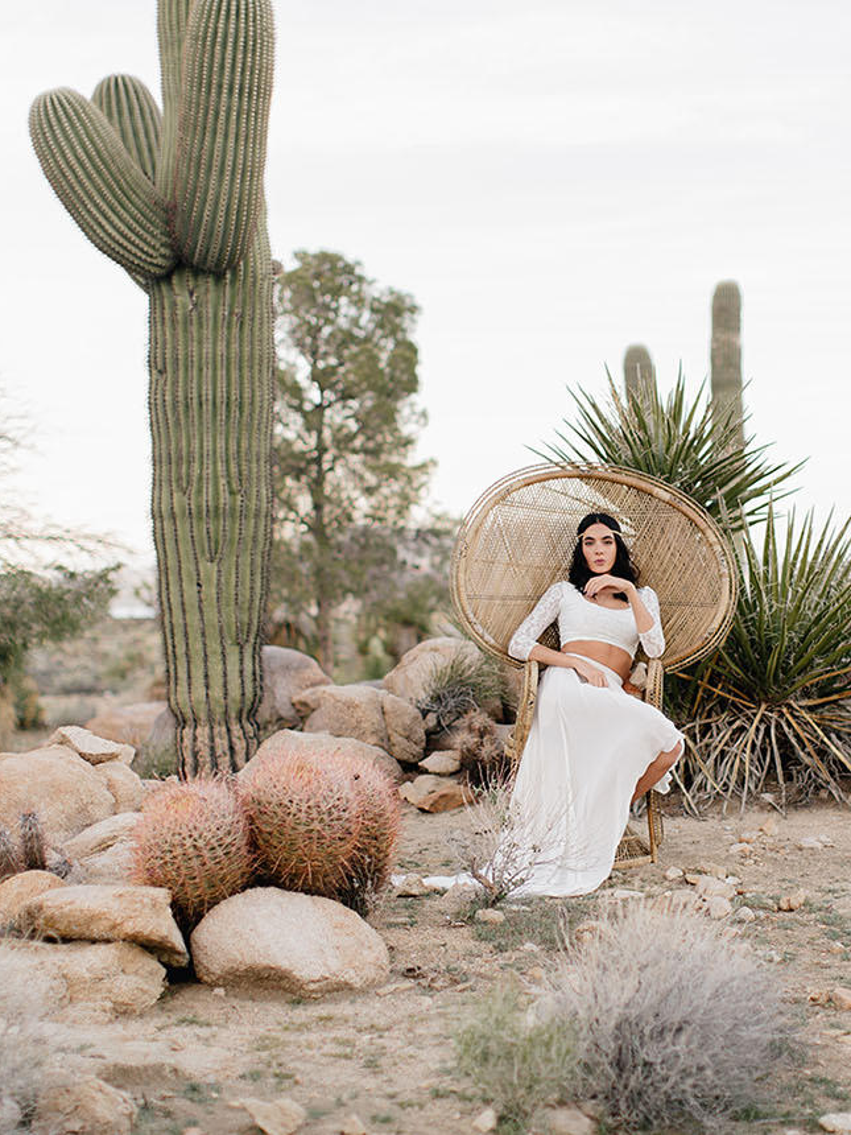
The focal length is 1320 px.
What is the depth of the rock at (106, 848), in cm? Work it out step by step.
Edges: (61, 848), (132, 848)
Real span ≈ 28.7 cm
Span in pixels = 132 − 61 = 71 px
Depth = focal length × real span ÷ span in pixels = 1320 × 28.7 ÷ 71 = 533.6 cm
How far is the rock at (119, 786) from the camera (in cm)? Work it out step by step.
Edges: (112, 761), (135, 811)
Real span ≈ 28.3 cm
Span in pixels = √((135 − 112)² + (811 − 761)²) = 55 px
Depth = focal length × real span ÷ span in pixels = 1320 × 28.3 ÷ 55 = 679.2 cm
